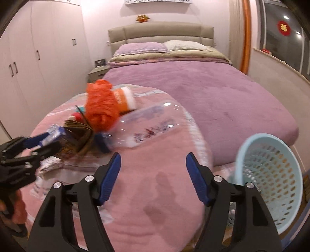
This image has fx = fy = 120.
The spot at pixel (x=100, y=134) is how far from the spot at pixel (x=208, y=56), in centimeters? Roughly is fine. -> Around 172 cm.
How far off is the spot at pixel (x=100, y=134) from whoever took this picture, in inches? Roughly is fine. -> 7 in, roughly.
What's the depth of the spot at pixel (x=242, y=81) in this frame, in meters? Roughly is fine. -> 0.88 m.
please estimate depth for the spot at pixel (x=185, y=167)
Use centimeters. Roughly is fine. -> That's 18 cm.
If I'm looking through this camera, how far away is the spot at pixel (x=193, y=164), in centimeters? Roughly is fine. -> Maybe 9 cm.
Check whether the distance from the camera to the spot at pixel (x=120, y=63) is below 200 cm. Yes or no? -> Yes
